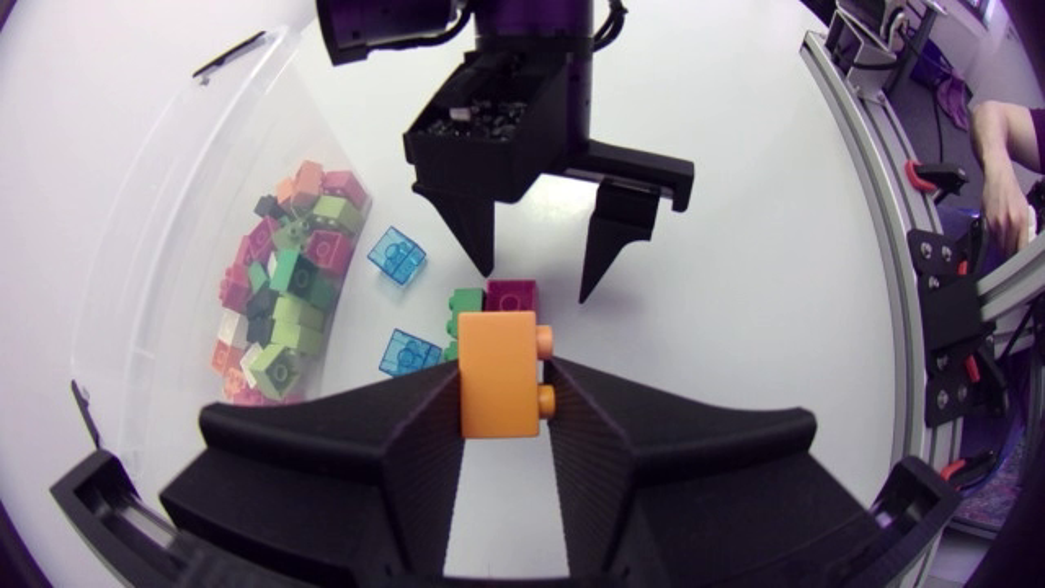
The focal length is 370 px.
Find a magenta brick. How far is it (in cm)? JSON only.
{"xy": [510, 293], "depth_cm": 23.9}
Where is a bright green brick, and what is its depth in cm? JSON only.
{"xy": [296, 312], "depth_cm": 23.3}
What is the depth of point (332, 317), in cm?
27.9
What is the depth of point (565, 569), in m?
0.18
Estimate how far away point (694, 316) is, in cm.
22.6
